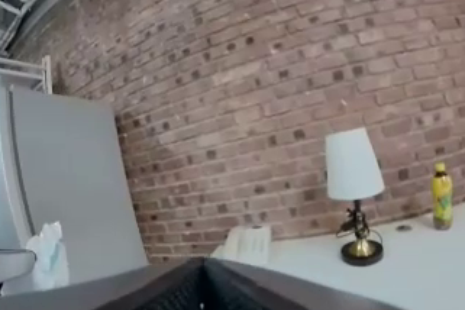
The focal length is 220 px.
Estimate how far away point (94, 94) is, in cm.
114.5
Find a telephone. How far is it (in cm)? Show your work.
Pixel: (248, 242)
Edges: (223, 245), (268, 245)
Size in pixels = 268 - 223 = 45 px
Real size ≈ 16.3 cm
Depth = focal length × real size / size in pixels = 220 × 16.3 / 45 = 79.7 cm
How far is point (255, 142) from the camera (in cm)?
85.3
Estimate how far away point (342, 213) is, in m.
0.748
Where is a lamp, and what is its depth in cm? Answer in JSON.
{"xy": [354, 173], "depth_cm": 50.1}
